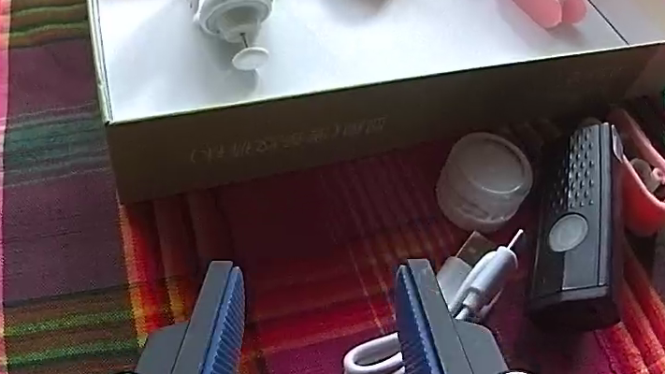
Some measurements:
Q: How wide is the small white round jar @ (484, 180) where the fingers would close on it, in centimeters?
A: 2.6 centimeters
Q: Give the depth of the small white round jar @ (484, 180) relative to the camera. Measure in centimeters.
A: 16.3 centimeters
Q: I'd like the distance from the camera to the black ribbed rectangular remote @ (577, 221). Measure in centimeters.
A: 15.2 centimeters
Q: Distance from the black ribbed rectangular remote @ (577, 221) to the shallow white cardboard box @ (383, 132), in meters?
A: 0.064 meters
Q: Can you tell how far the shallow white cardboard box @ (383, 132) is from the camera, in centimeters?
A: 17.6 centimeters
